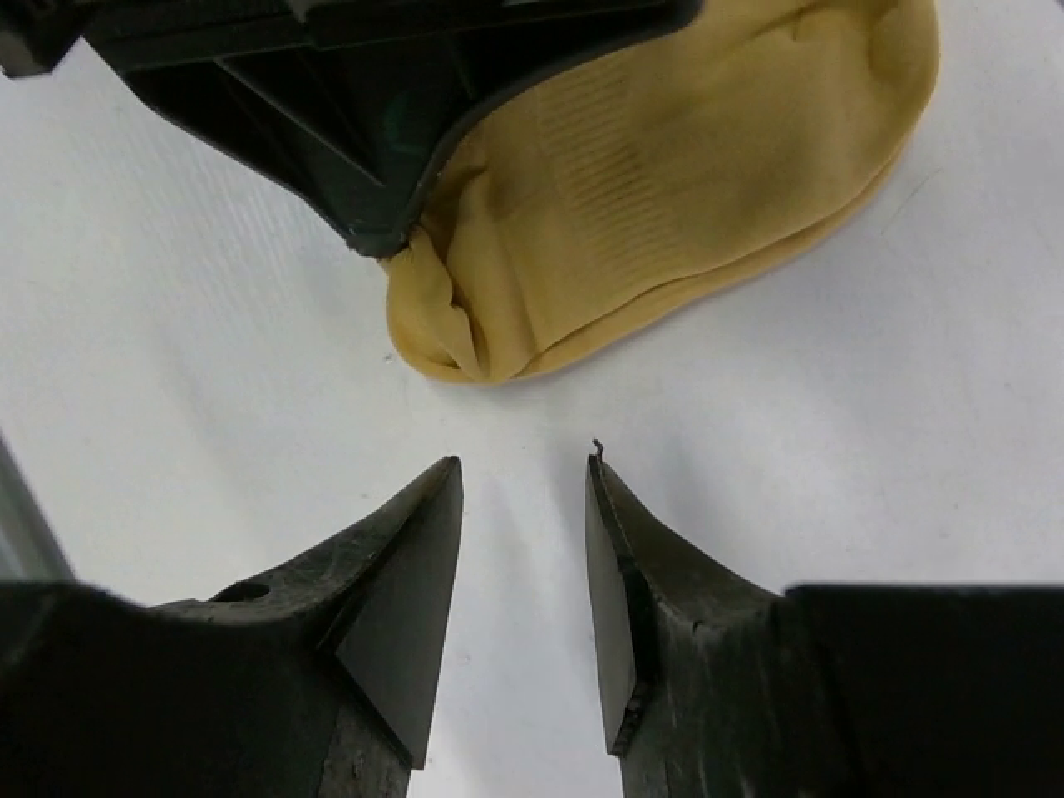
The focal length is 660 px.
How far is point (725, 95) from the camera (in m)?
0.167
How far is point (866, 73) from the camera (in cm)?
16.8
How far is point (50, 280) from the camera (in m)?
0.210
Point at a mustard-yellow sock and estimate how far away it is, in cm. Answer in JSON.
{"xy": [655, 175], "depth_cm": 17.1}
